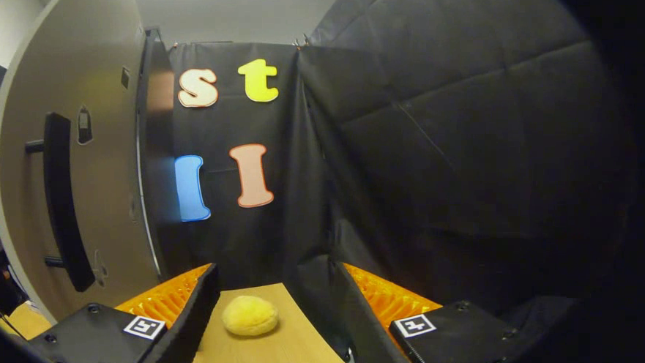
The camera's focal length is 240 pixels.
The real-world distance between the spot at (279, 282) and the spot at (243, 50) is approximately 133.5 cm.
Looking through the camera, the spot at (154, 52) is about 33.7 cm away.
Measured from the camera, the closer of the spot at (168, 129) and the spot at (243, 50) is the spot at (168, 129).
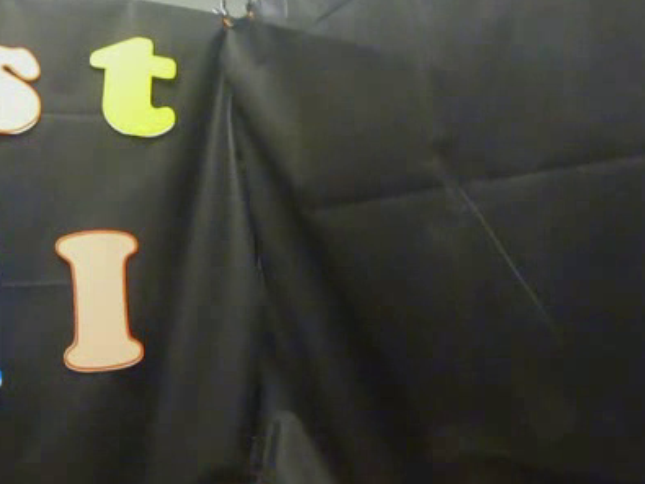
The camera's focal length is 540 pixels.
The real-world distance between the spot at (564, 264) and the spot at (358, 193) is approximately 36.8 cm.
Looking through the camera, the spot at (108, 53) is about 103.0 cm away.
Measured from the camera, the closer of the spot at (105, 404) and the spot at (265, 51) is the spot at (105, 404).
